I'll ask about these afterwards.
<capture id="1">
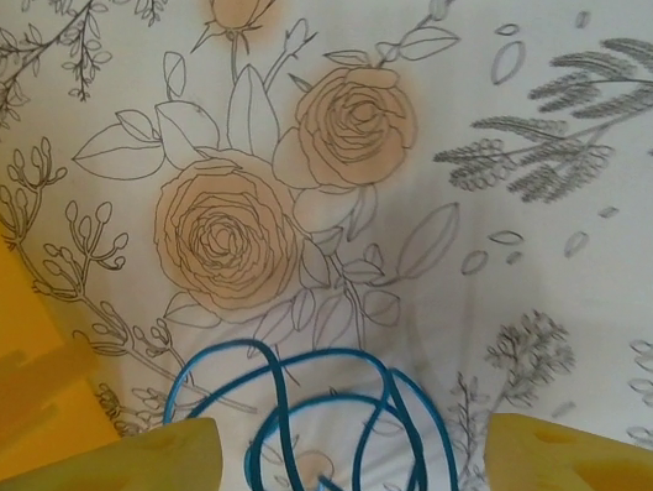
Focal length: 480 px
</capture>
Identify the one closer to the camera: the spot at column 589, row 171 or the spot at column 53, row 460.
The spot at column 589, row 171.

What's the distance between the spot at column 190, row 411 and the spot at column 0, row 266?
The distance is about 6.3 cm.

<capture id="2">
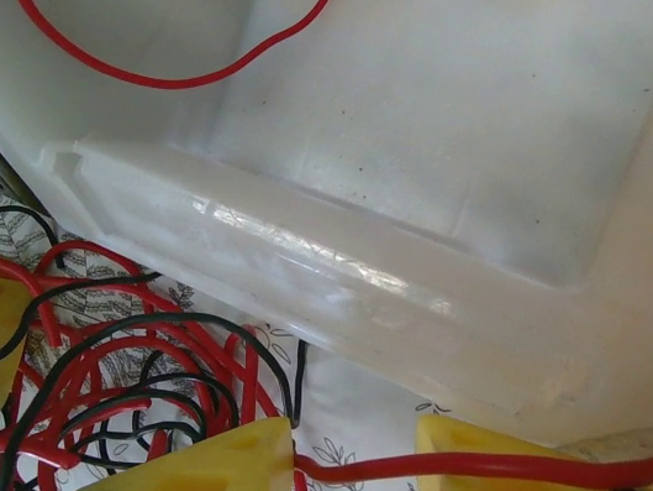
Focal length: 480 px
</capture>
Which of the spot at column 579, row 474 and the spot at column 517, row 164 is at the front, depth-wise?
Closer: the spot at column 579, row 474

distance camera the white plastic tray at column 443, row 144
About 11.1 cm.

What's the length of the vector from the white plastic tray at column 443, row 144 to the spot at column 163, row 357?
Close to 9.9 cm.

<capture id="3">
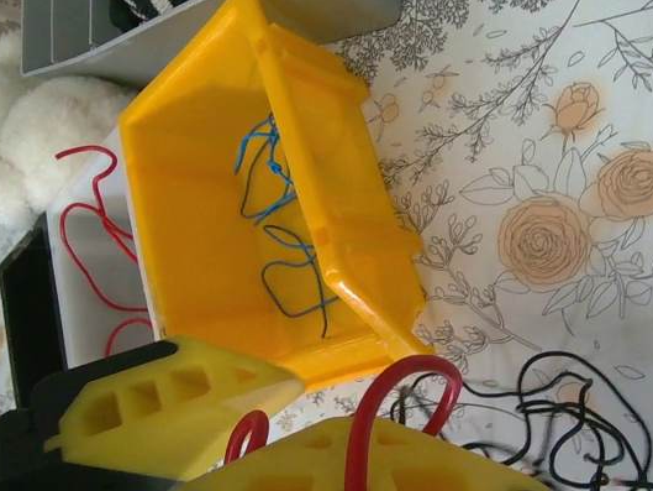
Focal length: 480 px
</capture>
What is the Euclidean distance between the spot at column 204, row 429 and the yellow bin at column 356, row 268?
I get 7.9 cm.

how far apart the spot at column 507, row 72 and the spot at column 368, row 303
About 12.2 cm, straight-line.

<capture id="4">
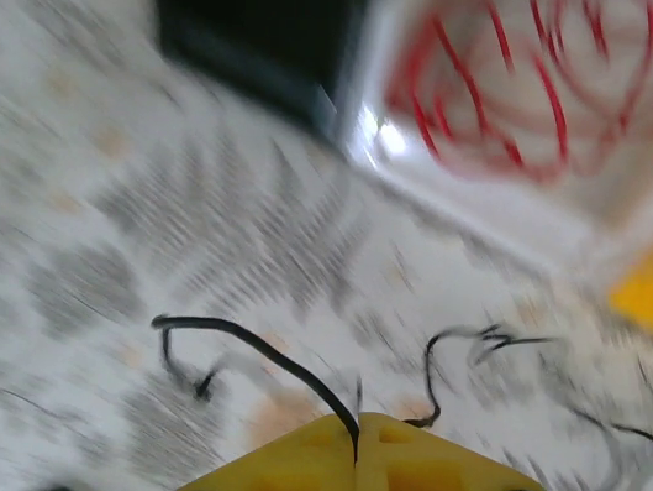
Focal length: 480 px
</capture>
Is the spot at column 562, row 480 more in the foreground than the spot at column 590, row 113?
Yes

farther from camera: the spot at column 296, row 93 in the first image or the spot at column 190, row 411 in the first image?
The spot at column 190, row 411 in the first image.

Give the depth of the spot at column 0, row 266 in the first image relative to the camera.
Approximately 13.0 cm.

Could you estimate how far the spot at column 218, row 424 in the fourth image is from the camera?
The depth is 23.3 cm.

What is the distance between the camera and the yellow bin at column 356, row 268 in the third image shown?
18.6 cm, roughly.

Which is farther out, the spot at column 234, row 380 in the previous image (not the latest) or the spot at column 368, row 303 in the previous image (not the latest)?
It's the spot at column 368, row 303 in the previous image (not the latest).

